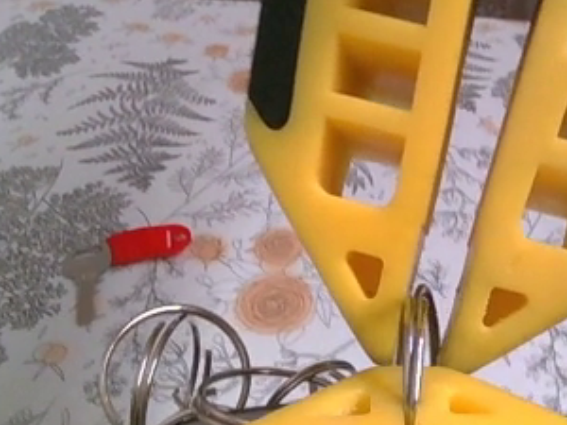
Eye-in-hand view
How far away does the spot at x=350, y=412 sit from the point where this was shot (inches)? 3.2
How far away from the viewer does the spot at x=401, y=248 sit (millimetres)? 94
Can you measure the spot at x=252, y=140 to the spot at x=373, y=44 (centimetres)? 2.0
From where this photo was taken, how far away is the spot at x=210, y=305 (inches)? 15.3
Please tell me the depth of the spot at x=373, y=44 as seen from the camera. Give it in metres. 0.090
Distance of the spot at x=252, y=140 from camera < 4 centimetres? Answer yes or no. no
